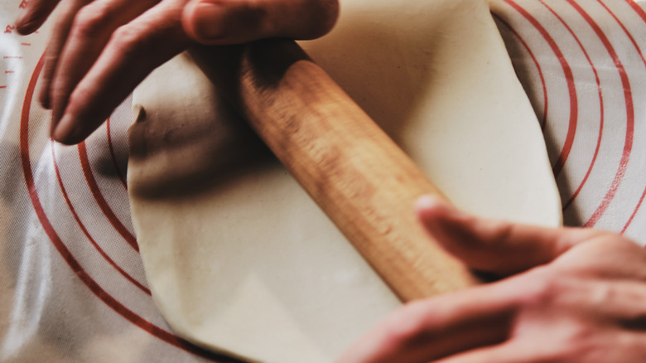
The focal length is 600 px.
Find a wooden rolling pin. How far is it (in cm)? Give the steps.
Pixel: (338, 159)
Opposite edges: (238, 47), (452, 288)
Size in the image = √((452 − 238)² + (288 − 47)²) = 322 px
Physical size ≈ 19.0 cm
Distance from the camera = focal length × physical size ÷ size in the image = 600 × 19.0 ÷ 322 = 35.4 cm
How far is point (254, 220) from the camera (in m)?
0.400
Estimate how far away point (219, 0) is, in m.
0.345
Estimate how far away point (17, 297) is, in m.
0.411
